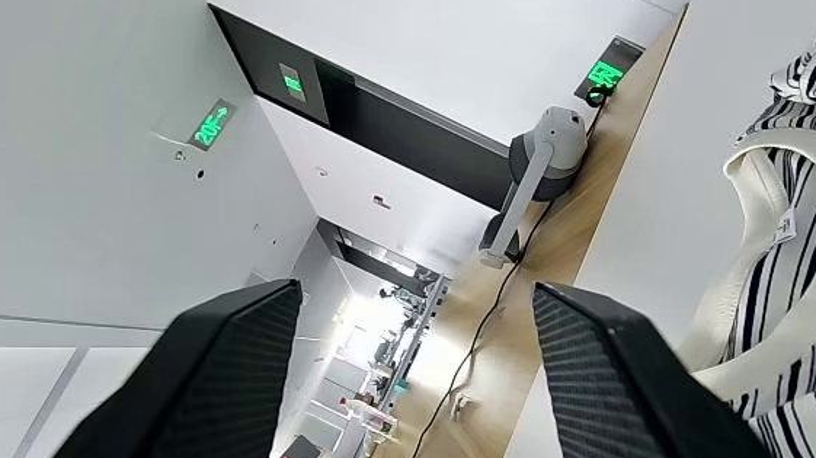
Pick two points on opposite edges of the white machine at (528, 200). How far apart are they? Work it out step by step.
Physical size ~ 25.9 cm
Endpoints: (506, 262), (562, 108)
Size in pixels = sqrt((562 - 506)**2 + (262 - 108)**2) = 164 px
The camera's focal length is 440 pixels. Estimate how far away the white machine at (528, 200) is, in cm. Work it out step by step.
Distance = focal length * physical size / size in pixels = 440 * 25.9 / 164 = 69.5 cm
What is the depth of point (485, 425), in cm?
54.0
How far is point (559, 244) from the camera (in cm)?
59.0
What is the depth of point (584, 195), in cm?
58.9
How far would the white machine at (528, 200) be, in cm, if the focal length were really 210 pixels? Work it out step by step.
Distance = focal length * physical size / size in pixels = 210 * 25.9 / 164 = 33.2 cm
